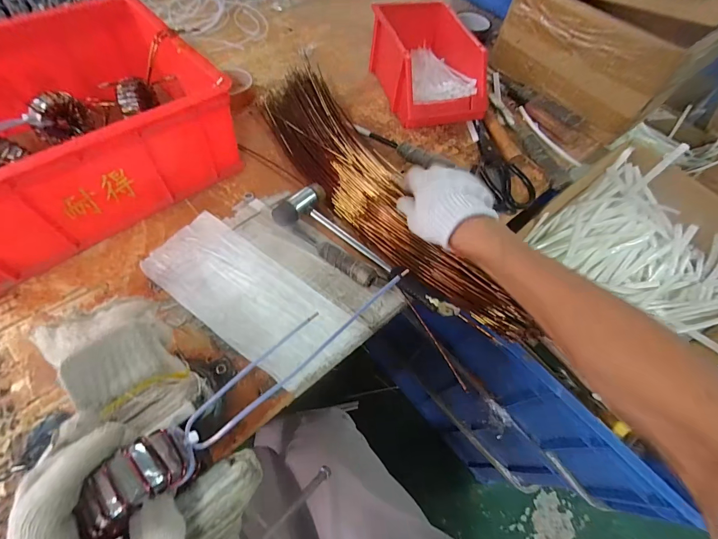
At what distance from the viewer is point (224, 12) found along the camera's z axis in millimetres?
789

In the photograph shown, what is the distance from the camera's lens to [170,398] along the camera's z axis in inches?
10.20

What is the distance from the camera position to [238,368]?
1.283 ft

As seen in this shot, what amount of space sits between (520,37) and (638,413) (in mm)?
677

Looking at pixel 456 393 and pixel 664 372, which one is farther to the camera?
pixel 456 393

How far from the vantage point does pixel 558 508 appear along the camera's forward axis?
3.521 ft

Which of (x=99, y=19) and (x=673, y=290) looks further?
(x=673, y=290)

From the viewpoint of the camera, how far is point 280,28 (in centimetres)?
78.8

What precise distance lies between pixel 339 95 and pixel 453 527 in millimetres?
1208

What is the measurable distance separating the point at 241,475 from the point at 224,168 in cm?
42.9

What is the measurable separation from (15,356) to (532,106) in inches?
35.28

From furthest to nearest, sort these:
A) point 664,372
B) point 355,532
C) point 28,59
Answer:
point 28,59
point 355,532
point 664,372

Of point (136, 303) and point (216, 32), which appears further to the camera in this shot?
point (216, 32)

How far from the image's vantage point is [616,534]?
41.04 inches

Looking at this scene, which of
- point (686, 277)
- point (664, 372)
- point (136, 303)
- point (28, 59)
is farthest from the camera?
point (686, 277)

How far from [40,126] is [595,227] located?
0.890 m

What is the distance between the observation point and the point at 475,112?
0.612 meters

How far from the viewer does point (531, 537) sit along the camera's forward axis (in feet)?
3.347

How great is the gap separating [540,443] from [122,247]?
0.772 metres

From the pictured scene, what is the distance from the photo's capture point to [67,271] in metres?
0.433

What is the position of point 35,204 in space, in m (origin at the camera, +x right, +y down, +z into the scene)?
(-0.364, -0.073, 0.370)

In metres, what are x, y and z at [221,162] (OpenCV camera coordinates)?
(-0.208, -0.162, 0.505)

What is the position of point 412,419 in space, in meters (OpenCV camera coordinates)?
(0.177, 0.506, 1.164)
